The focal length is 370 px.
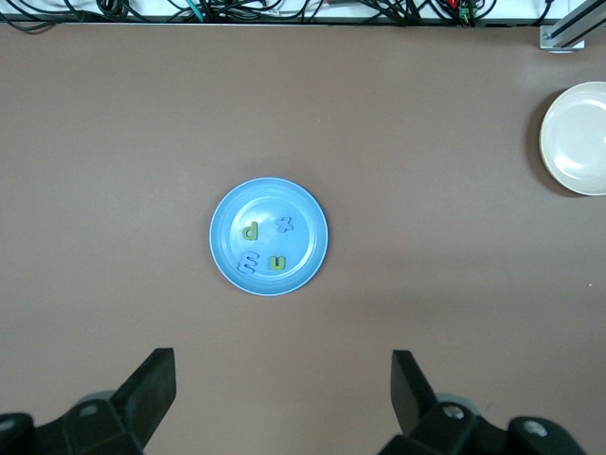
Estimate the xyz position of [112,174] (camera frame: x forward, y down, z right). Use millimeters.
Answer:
(635, -99, -337)

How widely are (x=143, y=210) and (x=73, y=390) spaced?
1.106 ft

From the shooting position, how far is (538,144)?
66.5 cm

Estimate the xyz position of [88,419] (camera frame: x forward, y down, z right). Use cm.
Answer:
(10.0, 5.2, -6.0)

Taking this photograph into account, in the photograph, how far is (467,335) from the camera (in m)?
0.663

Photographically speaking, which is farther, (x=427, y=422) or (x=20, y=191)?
(x=20, y=191)

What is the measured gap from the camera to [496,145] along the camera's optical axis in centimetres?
66.2

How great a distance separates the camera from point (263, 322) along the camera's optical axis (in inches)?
25.51

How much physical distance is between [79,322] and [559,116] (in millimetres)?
930

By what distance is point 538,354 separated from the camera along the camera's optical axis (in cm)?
67.0

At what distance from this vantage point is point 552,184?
26.23 inches

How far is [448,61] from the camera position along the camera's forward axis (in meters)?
0.657

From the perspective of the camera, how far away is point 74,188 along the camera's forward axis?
0.633 meters

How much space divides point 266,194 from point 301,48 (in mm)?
266

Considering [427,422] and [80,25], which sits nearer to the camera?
[427,422]

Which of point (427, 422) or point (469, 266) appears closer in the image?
point (427, 422)

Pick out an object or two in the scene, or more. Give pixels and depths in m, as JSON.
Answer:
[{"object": "blue plate", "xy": [269, 194], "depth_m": 0.638}, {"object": "cream-beige plate", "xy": [579, 138], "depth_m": 0.661}]

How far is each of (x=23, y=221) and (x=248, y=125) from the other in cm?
42.4
